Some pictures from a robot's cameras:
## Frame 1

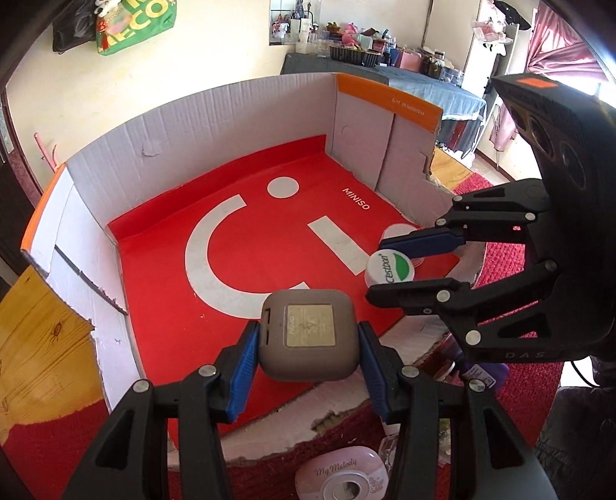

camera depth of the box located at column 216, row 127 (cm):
17
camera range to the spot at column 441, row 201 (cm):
17
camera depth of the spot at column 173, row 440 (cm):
10
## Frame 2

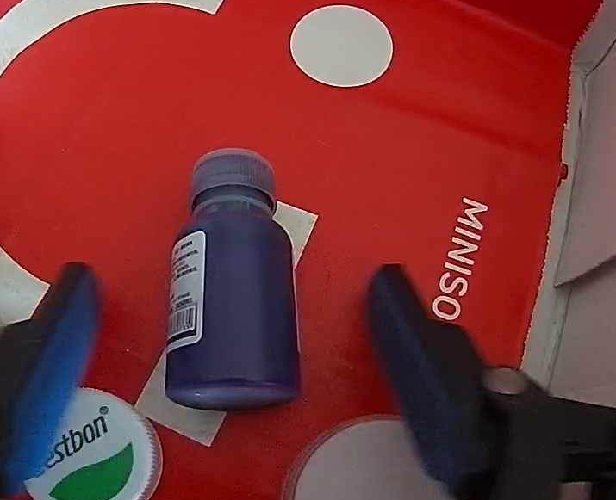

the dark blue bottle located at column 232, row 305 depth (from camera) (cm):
10
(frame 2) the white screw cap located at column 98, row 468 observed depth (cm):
9
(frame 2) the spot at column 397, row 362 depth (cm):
10
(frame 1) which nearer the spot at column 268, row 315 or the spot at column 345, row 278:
spot at column 268, row 315
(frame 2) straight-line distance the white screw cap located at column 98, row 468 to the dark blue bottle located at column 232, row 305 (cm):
4
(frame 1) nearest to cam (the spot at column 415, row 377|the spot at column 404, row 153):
spot at column 415, row 377
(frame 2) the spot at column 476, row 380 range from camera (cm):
8
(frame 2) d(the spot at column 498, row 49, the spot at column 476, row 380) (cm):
11
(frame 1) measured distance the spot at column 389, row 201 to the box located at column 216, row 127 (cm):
18
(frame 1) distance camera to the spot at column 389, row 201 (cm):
22
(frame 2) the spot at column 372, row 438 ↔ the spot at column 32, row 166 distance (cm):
11
